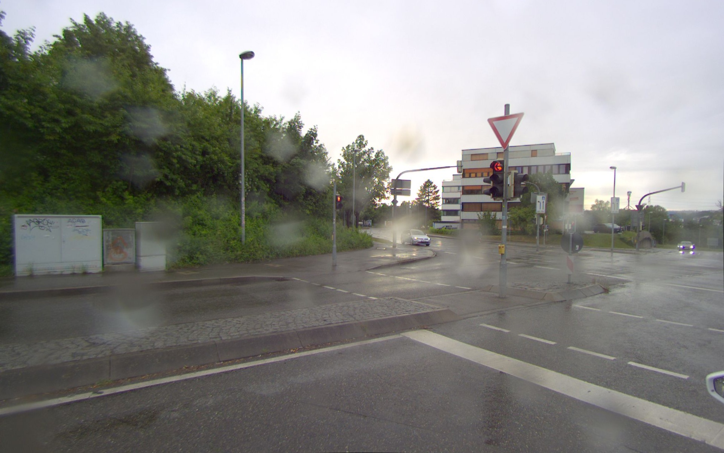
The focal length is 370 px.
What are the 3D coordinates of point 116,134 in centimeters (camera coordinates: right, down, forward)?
(-856, -315, 1281)

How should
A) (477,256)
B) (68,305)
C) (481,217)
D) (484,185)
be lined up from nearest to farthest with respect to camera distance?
(484,185) < (68,305) < (477,256) < (481,217)

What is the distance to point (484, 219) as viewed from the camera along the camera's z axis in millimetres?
64754

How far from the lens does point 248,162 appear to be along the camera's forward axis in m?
19.2

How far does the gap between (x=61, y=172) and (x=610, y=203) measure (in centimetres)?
4220

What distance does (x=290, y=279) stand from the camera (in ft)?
35.3

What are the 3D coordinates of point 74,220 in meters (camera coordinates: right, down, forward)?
(-7.92, -0.23, 10.13)

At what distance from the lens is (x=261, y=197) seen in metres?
21.1

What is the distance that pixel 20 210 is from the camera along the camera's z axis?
36.2ft

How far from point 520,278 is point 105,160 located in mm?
14709

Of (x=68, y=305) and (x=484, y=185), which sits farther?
(x=68, y=305)

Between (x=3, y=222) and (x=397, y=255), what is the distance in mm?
13109

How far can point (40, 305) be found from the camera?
383 inches

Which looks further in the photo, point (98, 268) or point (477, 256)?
point (477, 256)

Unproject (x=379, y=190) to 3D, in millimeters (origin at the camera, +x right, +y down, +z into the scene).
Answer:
(1882, -4684, 46537)

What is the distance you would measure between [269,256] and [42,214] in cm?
781

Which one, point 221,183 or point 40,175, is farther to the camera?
point 221,183

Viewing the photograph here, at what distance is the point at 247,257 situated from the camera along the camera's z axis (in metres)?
15.0

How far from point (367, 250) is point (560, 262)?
12623mm

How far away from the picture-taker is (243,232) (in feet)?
51.9

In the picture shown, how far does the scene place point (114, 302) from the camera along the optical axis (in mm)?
10638

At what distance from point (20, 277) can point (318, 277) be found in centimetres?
755

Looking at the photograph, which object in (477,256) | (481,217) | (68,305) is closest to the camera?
(68,305)
